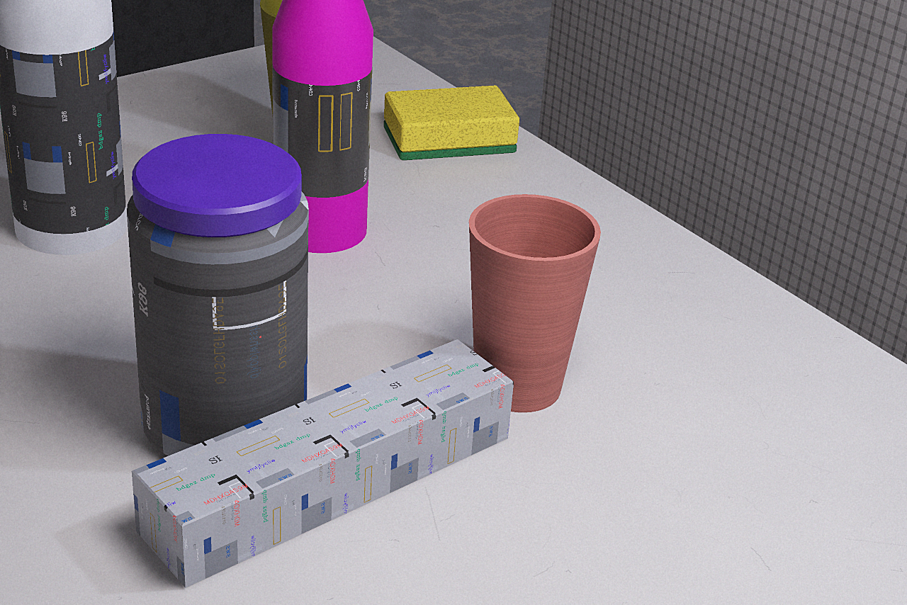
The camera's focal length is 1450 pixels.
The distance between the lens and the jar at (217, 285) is sixty-seven centimetres.
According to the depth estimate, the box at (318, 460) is sixty-eight centimetres from the camera.
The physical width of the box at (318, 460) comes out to six centimetres.
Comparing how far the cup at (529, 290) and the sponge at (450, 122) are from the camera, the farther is the sponge.
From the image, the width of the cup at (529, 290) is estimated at six centimetres.
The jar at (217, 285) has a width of eight centimetres.
